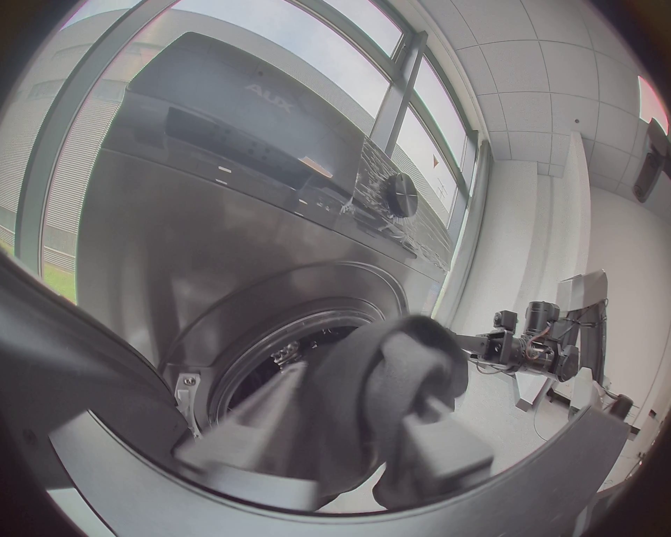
what depth is the spot at pixel (205, 309) at
Round it. Say it as you would aloud.
thirteen centimetres
what depth is the spot at pixel (485, 212) at
Round it. Say it as you would aloud.
one hundred ninety-five centimetres
what depth is the spot at pixel (359, 200) at
Round it. Say it as you would aloud.
eighteen centimetres
what depth is the spot at pixel (291, 111) at
Round it. Say it as you would aloud.
twelve centimetres
what depth is the spot at pixel (354, 164) at
Round it. Say it as you would aloud.
seventeen centimetres
what depth is the spot at pixel (463, 302) at
Round it. Say it as you would aloud.
two hundred one centimetres
I'd like the distance from the camera to the spot at pixel (335, 222). Round it. Say it as you would aloud.
seventeen centimetres
Give me the direct distance from the spot at pixel (291, 111) to the spot at pixel (335, 222). Round it. Say it as you would aloud.
eleven centimetres
